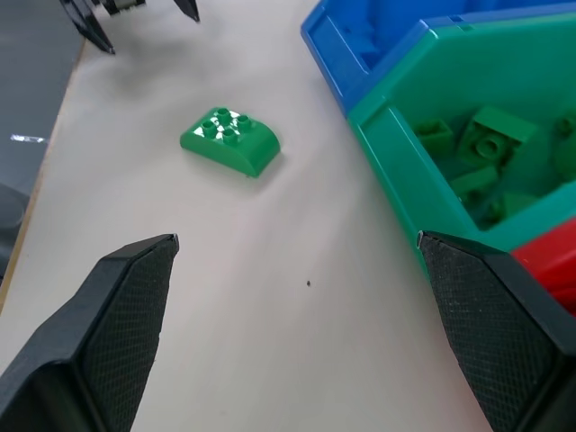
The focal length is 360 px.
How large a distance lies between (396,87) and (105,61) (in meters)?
0.281

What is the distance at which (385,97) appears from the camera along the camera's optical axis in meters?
0.194

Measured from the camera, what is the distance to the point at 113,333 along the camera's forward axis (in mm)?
63

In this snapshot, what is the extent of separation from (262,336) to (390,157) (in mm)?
112

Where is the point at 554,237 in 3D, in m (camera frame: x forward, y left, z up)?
(0.120, -0.093, -0.007)

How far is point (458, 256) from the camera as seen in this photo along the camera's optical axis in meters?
0.083

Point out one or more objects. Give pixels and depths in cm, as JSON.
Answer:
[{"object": "green block", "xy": [230, 141], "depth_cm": 22.7}]

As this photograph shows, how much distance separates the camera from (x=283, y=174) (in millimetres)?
242

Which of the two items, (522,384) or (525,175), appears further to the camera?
(525,175)

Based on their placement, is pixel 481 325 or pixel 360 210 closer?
pixel 481 325

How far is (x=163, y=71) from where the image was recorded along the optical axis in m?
0.321

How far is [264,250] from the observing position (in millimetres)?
204

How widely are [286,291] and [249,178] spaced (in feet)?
0.286

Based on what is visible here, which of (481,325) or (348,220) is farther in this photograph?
(348,220)

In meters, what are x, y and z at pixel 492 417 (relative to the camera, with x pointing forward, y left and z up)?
(0.069, -0.041, -0.039)

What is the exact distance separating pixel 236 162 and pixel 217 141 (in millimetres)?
18

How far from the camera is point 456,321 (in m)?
0.083

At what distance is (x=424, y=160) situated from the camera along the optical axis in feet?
0.560
